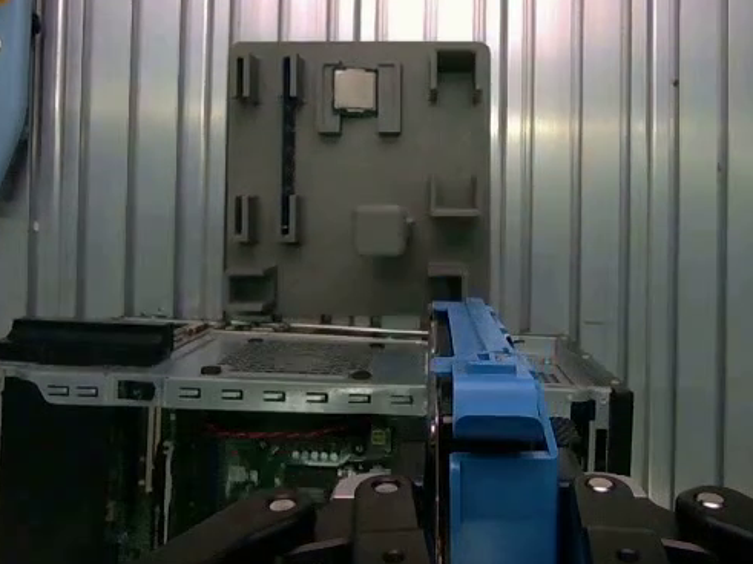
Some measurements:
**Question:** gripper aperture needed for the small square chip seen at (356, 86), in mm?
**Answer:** About 33 mm

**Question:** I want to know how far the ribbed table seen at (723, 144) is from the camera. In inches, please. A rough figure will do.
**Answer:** About 20 in

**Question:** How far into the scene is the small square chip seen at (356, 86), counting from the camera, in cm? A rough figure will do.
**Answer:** About 48 cm

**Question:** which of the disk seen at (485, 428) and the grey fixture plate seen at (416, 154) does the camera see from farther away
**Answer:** The grey fixture plate

